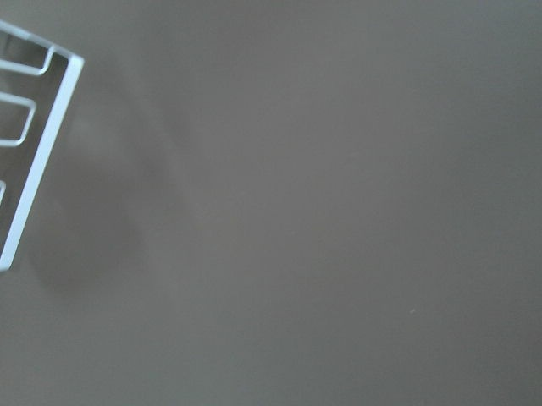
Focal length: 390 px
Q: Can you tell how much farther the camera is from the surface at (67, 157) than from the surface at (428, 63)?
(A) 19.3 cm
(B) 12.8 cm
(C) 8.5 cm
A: C
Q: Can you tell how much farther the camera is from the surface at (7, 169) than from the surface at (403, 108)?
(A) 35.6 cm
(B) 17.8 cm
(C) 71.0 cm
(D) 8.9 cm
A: D
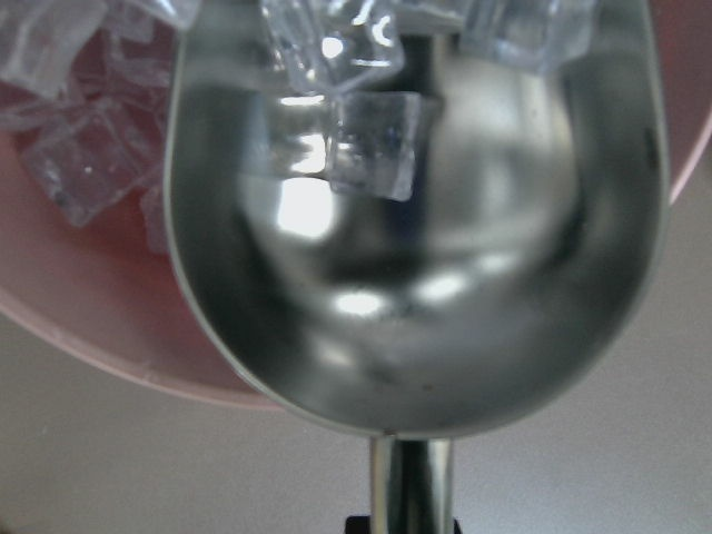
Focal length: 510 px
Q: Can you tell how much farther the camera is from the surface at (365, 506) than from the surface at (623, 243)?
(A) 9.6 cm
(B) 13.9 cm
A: B
